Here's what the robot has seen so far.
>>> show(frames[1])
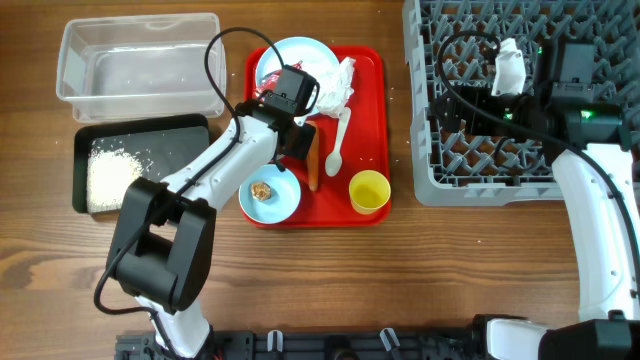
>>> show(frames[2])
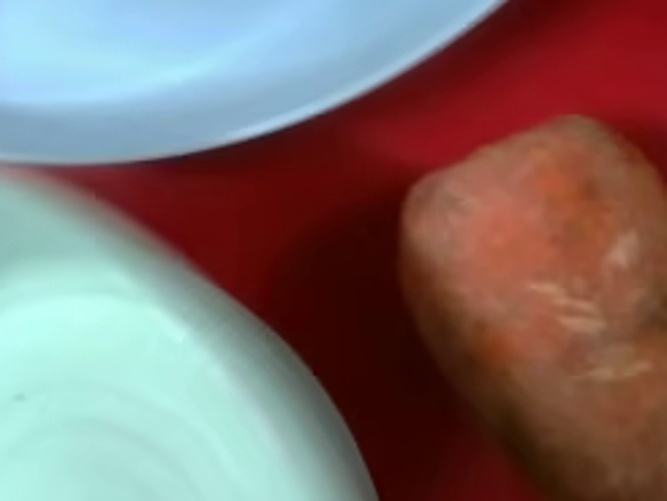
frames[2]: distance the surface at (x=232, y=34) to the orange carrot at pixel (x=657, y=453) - 85 mm
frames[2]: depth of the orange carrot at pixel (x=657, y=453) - 105 mm
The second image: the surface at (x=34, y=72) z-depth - 141 mm
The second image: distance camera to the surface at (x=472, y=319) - 107 mm
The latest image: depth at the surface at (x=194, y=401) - 123 mm
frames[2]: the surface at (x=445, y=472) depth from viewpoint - 140 mm
